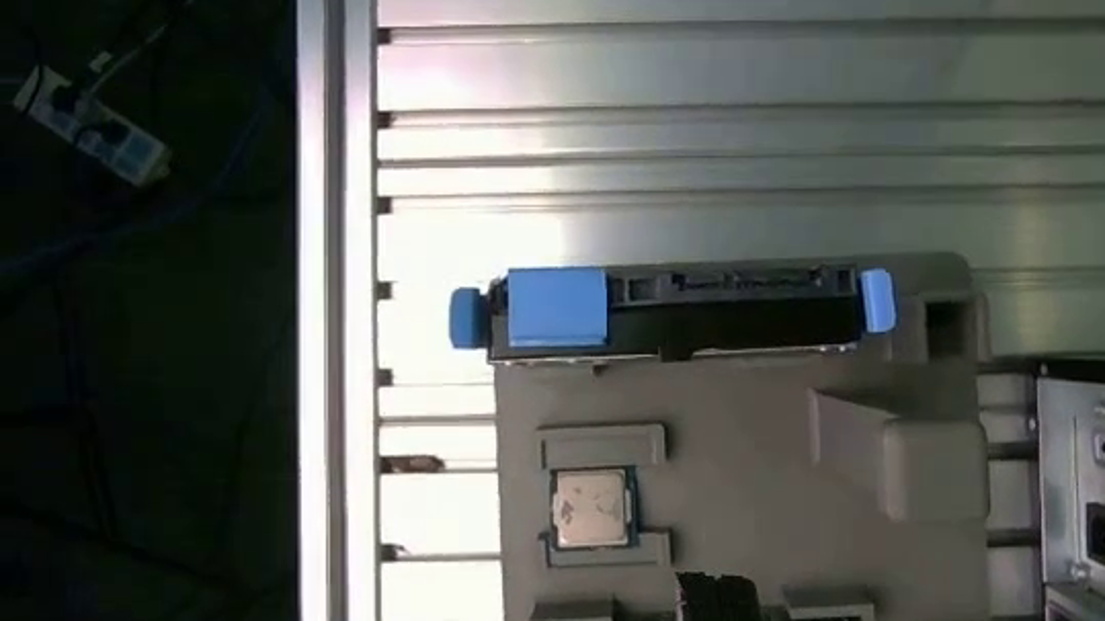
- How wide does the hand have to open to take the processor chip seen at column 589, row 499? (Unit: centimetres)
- The physical width of the processor chip seen at column 589, row 499 comes out to 3 centimetres.
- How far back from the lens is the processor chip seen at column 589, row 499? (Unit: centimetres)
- Looking through the camera, the processor chip seen at column 589, row 499 is about 35 centimetres away.
